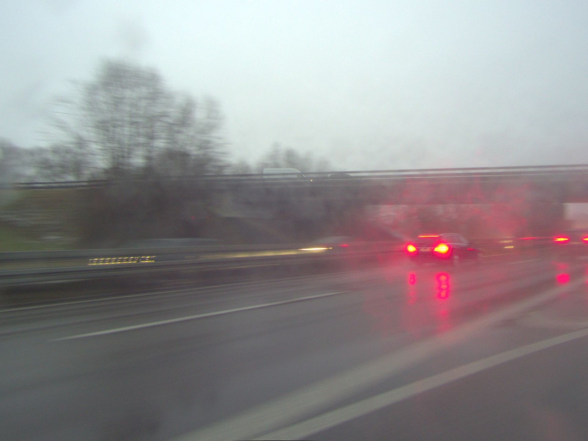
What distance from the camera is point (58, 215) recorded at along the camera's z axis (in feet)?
110

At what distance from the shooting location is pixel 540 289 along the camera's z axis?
350 inches

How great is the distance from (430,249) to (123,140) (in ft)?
97.1

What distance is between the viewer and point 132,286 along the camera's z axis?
32.3 ft

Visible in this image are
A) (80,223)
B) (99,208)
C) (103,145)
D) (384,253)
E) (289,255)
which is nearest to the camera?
(289,255)

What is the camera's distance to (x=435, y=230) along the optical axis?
49.4ft

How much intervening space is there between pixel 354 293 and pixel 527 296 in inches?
143

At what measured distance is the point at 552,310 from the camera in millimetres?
6538

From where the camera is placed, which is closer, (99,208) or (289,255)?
(289,255)

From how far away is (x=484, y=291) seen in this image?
8.69 m

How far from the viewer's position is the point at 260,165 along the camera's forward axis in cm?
4599

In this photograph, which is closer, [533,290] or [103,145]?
[533,290]

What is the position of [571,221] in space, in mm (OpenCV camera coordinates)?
(14242, 61, 19272)

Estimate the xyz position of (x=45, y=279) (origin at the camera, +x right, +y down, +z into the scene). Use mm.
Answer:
(-6101, 1387, 8613)

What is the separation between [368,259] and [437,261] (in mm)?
3930

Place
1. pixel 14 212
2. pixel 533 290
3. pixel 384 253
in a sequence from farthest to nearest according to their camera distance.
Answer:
pixel 14 212, pixel 384 253, pixel 533 290

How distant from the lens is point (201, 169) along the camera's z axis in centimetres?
3164

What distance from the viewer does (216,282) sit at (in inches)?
450

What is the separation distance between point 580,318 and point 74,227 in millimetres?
30690

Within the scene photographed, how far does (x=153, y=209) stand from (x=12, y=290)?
2205cm

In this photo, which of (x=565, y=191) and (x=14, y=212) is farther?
(x=565, y=191)

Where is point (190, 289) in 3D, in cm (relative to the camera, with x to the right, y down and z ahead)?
(-314, 201, 1083)

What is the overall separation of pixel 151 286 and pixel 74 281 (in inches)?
84.6
